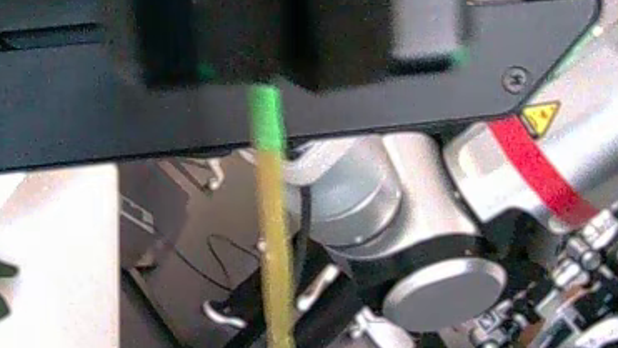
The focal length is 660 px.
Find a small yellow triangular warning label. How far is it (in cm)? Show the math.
Pixel: (540, 119)
Endpoints: (527, 129), (556, 100)
Apparent size = √((556 − 527)² + (129 − 100)²) = 41 px
True size ≈ 2.4 cm
Distance from the camera = focal length × true size ÷ apparent size = 660 × 2.4 ÷ 41 = 38.6 cm
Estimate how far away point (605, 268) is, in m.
2.32
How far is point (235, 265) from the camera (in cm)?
306.2
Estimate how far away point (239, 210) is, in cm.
371.3
